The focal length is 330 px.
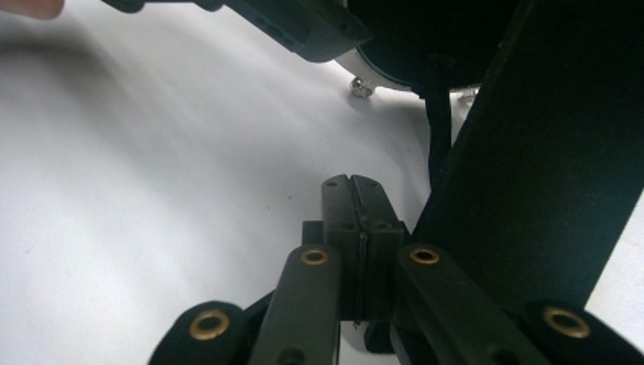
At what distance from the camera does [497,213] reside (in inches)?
2.96

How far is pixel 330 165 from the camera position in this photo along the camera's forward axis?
0.470 ft

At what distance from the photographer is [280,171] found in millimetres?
138

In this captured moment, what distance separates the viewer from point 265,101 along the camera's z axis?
15.9 cm

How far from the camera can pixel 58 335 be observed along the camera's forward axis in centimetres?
9.8

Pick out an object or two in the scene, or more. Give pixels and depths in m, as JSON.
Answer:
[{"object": "stand", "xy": [532, 166], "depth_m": 0.074}]

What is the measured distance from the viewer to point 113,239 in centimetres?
11.5

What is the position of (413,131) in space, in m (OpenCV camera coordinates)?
(0.045, -0.025, 0.160)

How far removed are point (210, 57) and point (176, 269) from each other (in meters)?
0.112

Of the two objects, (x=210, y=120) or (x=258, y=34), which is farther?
(x=258, y=34)

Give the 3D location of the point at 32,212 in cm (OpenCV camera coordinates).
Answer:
(-10.3, 1.0, 11.7)

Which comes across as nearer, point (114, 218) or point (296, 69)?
point (114, 218)

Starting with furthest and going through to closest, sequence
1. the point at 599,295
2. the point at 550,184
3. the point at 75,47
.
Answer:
the point at 75,47 → the point at 599,295 → the point at 550,184

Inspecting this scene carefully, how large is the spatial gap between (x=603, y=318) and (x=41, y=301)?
19.3 centimetres

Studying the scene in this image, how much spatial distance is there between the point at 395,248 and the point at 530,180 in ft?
0.112

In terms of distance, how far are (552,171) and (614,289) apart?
0.094 m

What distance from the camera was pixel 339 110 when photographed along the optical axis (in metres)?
0.161

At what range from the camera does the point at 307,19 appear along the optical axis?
0.096 m
